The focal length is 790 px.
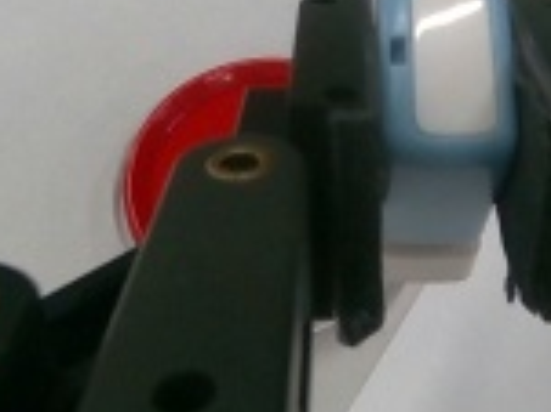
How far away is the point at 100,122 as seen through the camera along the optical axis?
239 mm

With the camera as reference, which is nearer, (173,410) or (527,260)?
(173,410)

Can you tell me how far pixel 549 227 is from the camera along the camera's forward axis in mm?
85

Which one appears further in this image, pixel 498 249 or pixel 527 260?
pixel 498 249

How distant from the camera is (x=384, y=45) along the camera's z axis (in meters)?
0.098

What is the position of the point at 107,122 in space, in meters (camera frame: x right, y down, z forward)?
(-0.048, -0.025, 0.239)

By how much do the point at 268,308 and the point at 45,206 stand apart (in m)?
0.177

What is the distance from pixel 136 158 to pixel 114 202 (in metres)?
0.019

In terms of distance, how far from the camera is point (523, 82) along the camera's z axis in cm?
9.1

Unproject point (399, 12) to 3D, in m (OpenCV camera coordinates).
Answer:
(0.016, -0.025, 0.099)

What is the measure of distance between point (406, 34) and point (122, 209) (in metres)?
0.126

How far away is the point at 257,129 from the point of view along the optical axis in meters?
0.091

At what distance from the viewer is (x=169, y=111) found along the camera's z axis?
0.220 m

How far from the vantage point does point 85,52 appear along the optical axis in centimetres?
25.1

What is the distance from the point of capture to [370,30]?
0.321 feet

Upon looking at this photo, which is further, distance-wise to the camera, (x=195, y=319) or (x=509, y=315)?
(x=509, y=315)
